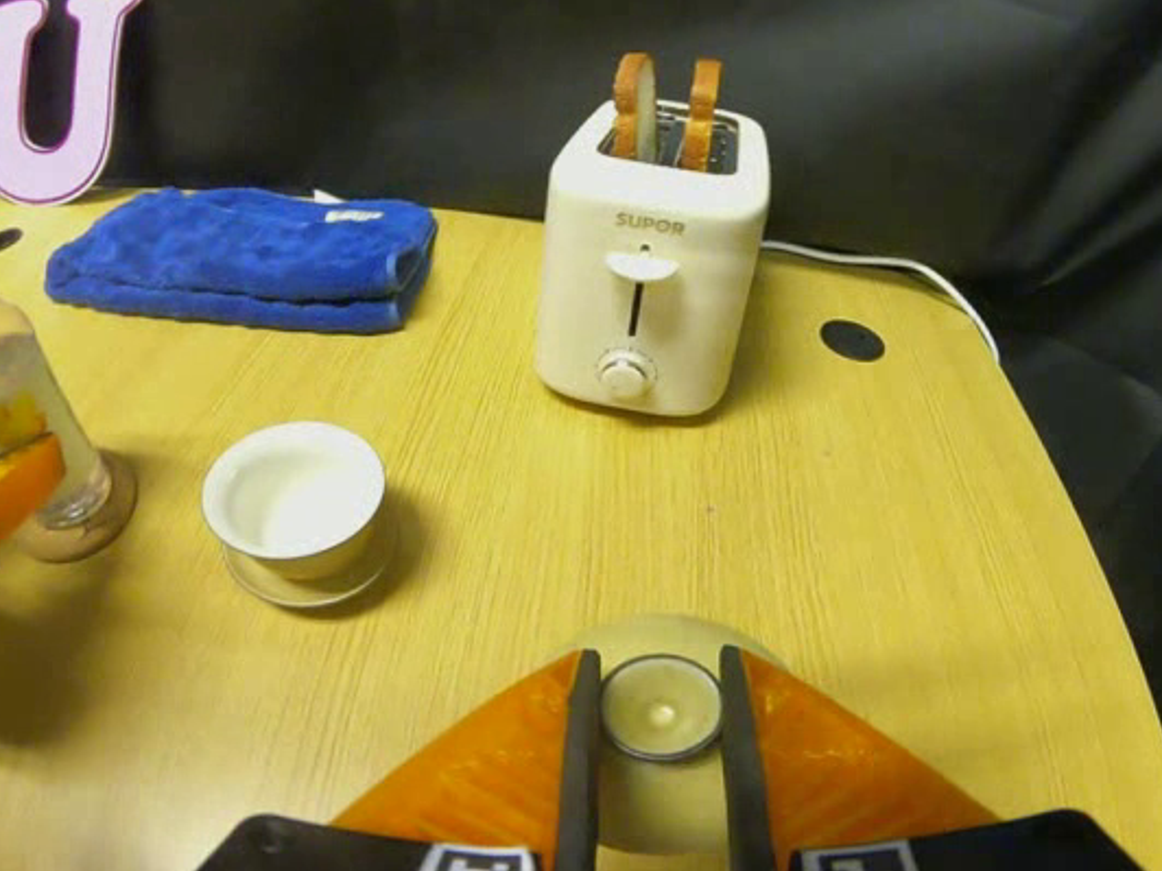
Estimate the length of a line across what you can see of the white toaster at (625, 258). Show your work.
Physical size ≈ 11.9 cm
Endpoints: (544, 252), (755, 268)
Size in the image = √((755 − 544)² + (268 − 252)²) = 212 px
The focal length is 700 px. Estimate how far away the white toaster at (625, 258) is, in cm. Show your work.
Distance from the camera = focal length × physical size / size in the image = 700 × 11.9 / 212 = 39.3 cm
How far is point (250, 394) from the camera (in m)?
0.411
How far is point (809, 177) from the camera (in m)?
0.582
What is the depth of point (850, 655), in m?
0.318
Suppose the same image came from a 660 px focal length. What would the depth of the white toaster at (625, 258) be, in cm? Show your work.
Distance from the camera = focal length × physical size / size in the image = 660 × 11.9 / 212 = 37.0 cm
